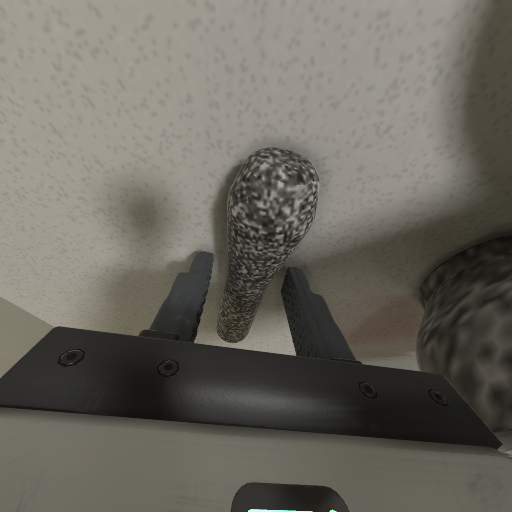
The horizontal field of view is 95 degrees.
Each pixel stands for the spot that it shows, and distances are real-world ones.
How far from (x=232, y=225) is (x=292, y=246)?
0.027m

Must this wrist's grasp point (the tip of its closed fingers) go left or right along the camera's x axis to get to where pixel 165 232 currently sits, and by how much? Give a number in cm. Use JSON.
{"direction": "left", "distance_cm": 5.0}

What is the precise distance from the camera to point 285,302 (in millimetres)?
141

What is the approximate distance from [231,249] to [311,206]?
0.042 meters

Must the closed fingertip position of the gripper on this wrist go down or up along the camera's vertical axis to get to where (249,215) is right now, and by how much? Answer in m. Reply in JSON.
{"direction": "up", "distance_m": 0.026}

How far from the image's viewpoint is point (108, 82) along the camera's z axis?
9.0 centimetres

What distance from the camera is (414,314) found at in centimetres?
19.5

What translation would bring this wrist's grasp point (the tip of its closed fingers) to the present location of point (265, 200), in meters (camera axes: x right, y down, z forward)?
(0.008, -0.031, -0.068)

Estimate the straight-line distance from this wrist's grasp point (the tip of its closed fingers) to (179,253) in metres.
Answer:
0.048

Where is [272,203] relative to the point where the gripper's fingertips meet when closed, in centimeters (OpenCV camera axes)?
(1.1, -3.0, -6.8)

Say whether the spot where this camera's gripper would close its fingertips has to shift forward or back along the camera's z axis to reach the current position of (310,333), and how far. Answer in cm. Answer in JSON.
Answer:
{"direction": "back", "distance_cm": 5.4}

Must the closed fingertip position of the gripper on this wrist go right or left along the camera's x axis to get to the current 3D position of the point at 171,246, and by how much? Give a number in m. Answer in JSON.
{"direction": "left", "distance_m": 0.050}

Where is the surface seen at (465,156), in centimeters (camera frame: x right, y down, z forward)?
(9.4, -4.5, 10.5)

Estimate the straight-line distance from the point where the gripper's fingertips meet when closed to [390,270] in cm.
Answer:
9.6

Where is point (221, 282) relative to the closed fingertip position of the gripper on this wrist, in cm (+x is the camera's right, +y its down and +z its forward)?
(-2.1, 0.9, 2.2)

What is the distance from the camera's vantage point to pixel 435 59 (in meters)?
0.082

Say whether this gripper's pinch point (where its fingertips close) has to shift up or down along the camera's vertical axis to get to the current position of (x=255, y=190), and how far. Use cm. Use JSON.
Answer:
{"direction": "up", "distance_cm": 3.5}

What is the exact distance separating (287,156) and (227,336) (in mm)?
135

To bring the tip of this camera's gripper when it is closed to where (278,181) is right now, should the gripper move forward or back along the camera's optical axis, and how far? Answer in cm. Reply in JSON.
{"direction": "back", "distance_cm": 7.1}

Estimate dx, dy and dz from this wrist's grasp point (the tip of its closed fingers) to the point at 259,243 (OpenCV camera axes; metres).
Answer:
(0.006, -0.016, -0.057)
